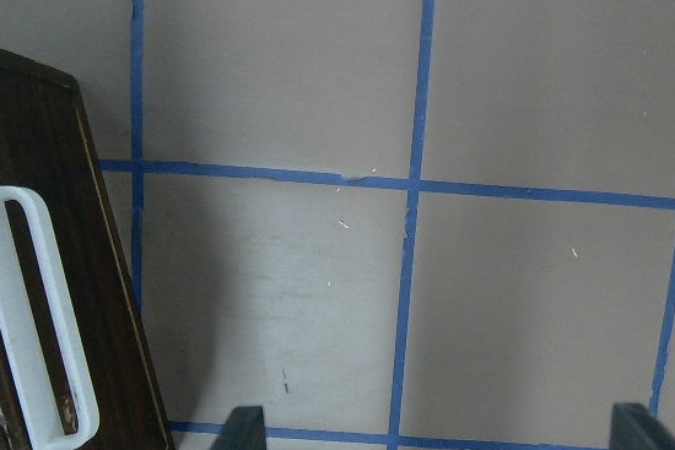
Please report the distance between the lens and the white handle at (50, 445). 34.9 cm.
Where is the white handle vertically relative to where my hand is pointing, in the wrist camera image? Down 9.9 cm.
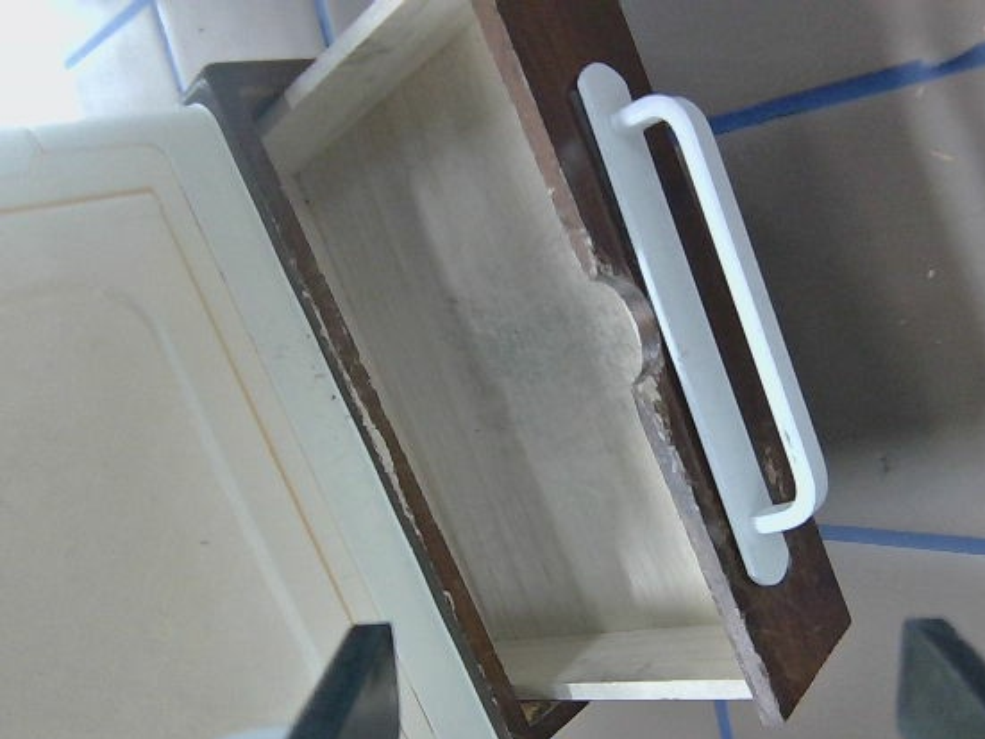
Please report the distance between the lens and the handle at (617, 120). 29.5 cm.
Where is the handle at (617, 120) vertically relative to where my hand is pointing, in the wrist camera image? Up 11.6 cm.
